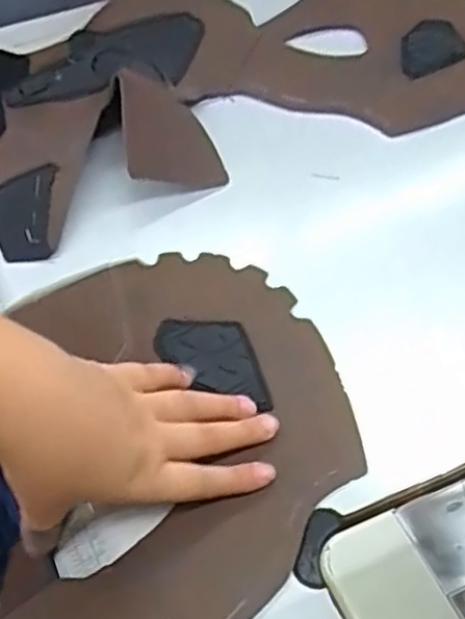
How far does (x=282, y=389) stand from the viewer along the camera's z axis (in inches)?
17.30

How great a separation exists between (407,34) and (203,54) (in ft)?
0.561

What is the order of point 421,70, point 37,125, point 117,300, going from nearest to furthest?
point 117,300 < point 37,125 < point 421,70

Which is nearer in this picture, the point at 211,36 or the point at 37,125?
the point at 37,125

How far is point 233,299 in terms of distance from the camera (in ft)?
1.559

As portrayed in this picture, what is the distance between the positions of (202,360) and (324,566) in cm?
14.2

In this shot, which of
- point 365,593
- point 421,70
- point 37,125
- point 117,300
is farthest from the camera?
point 421,70

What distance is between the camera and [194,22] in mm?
634

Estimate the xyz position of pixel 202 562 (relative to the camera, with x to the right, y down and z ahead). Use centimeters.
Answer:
(-1.6, 13.3, 36.5)

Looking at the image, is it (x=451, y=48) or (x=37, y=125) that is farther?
(x=451, y=48)

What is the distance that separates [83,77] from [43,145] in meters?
0.083

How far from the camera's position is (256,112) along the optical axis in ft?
1.937

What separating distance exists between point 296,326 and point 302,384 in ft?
0.142

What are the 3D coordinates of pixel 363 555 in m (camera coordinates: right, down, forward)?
(0.069, 0.131, 0.375)

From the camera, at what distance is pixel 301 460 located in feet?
1.343

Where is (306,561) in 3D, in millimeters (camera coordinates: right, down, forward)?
(39, 135, 377)

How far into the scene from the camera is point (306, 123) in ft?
1.928

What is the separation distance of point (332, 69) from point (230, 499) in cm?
38.5

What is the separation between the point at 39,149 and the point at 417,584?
37.9 centimetres

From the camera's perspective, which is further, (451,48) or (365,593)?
(451,48)

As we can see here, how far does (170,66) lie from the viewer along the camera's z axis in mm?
597

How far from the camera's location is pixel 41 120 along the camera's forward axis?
54.9 centimetres

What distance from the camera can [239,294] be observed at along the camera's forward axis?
0.480 m
